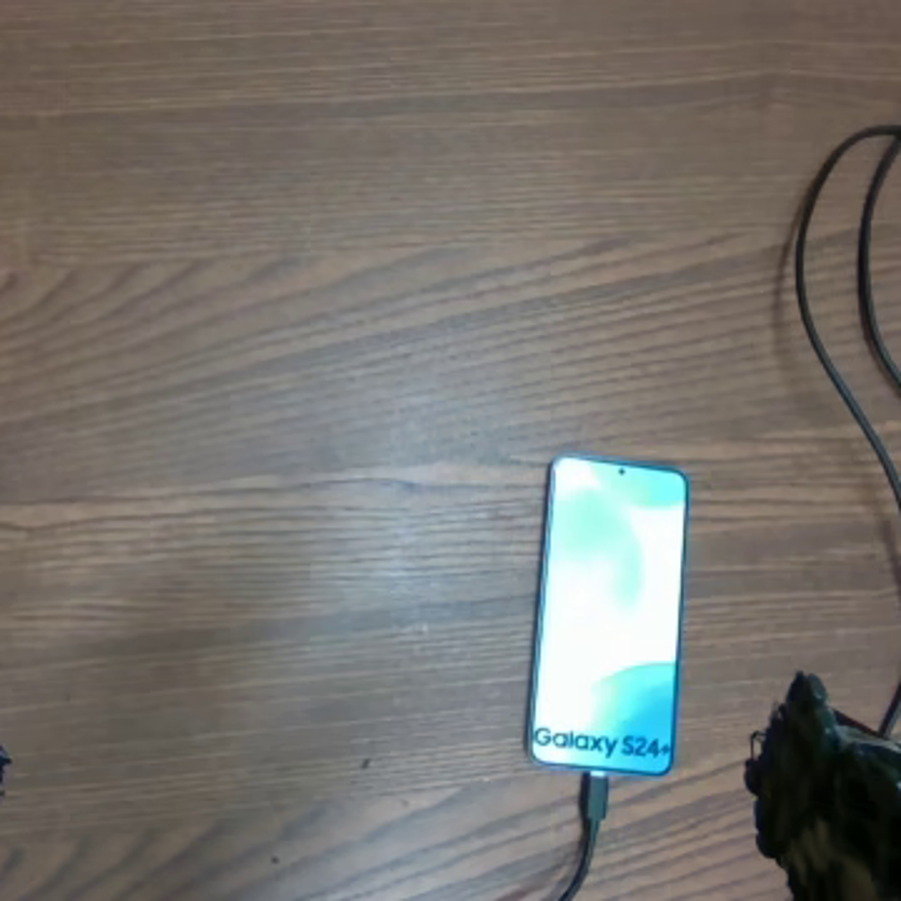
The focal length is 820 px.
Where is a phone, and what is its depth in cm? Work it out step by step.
Position in the image: (604, 692)
Opposite edges: (599, 769), (625, 462)
Apparent size = sqrt((625 - 599)^2 + (769 - 462)^2) = 308 px
True size: about 15.7 cm
Depth = focal length * true size / apparent size = 820 * 15.7 / 308 = 41.8 cm
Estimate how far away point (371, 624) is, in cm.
41.3
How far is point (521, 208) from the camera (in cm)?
46.2
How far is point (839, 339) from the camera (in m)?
0.47
